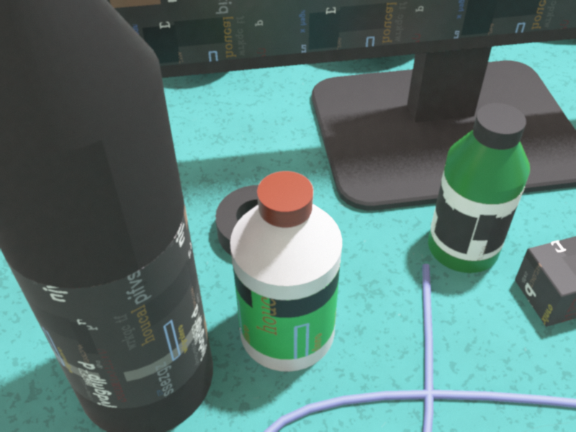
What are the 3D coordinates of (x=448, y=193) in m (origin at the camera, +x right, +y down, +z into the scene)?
(0.109, -0.015, 0.449)

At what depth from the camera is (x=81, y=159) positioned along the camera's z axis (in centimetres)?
24.0

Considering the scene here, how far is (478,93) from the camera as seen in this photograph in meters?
0.574

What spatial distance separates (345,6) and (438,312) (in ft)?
0.749

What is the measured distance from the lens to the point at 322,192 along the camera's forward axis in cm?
54.4

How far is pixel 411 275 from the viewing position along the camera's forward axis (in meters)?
0.487

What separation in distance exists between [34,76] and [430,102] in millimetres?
410

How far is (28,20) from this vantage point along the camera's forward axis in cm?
21.9

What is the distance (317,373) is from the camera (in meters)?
0.434

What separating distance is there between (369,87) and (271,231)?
0.996 feet

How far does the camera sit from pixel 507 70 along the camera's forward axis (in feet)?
2.092

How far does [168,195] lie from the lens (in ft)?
0.957

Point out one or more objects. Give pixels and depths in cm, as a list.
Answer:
- bottle [480, 191]: 42.7 cm

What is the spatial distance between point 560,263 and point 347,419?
17.7 centimetres

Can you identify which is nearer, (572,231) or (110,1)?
(110,1)

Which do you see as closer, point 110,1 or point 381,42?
point 110,1

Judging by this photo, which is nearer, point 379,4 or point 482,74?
point 379,4

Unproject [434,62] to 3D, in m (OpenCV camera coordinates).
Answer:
(0.120, -0.125, 0.542)
